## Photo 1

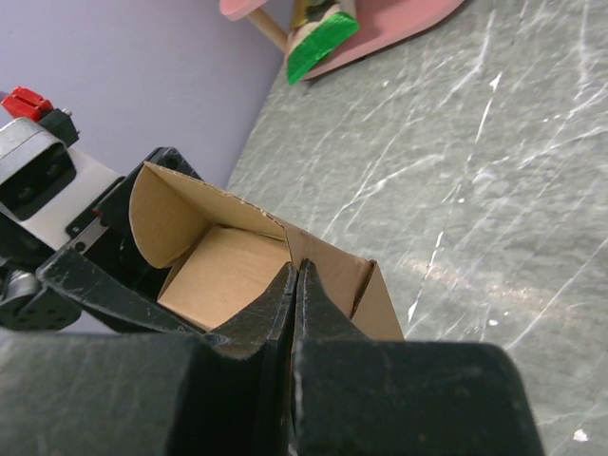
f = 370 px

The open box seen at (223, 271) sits 198 mm from the camera.
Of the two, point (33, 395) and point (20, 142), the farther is point (20, 142).
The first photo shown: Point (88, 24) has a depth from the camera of 623 mm.
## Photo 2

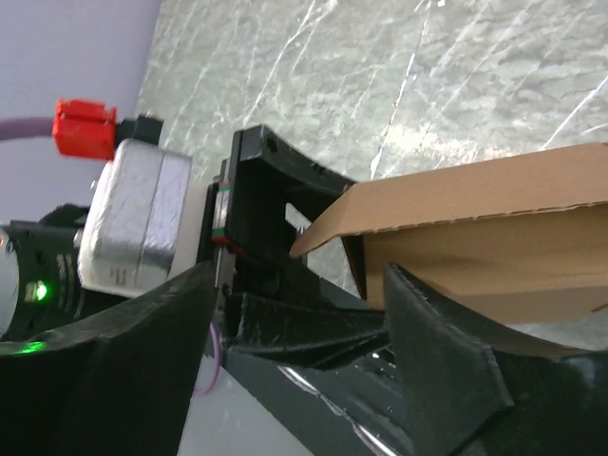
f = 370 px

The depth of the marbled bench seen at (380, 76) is 334 mm.
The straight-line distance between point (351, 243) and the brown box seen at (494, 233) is 58 mm.
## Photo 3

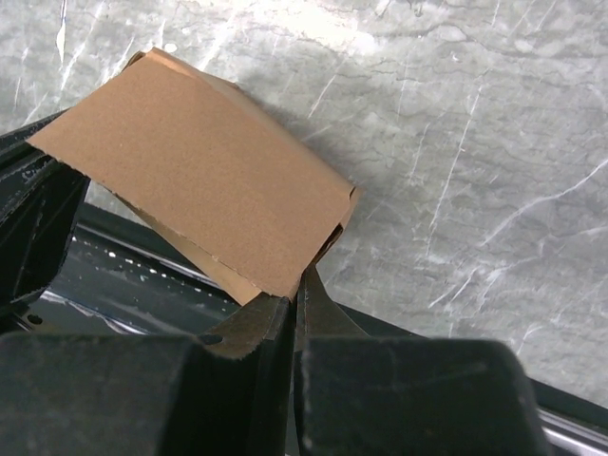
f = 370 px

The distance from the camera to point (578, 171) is 216 mm.
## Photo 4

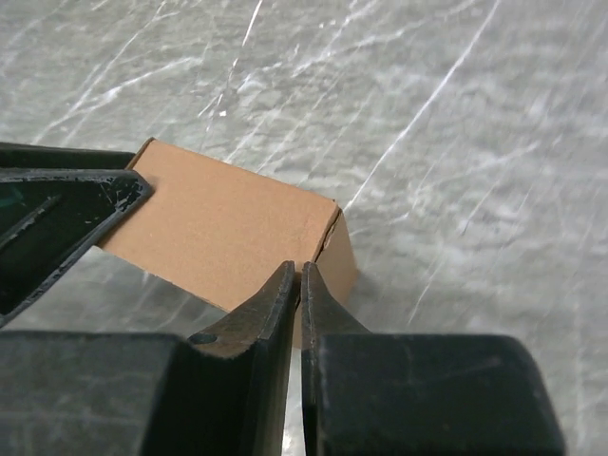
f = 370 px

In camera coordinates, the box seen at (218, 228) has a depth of 171 mm.
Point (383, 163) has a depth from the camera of 277 mm.
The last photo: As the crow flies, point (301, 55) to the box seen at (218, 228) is 221 mm.
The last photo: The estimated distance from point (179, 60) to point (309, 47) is 126 mm.
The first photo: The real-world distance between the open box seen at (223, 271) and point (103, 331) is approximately 637 mm.
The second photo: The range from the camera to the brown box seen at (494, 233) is 148 mm.
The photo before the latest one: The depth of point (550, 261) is 234 mm.
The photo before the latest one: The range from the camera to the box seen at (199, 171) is 138 mm.
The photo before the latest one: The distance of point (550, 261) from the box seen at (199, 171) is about 220 mm.
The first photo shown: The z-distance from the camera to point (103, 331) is 702 mm.
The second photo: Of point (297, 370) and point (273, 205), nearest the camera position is point (273, 205).
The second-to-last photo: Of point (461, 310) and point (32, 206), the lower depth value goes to point (32, 206).
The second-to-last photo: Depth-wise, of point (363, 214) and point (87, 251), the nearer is point (363, 214).
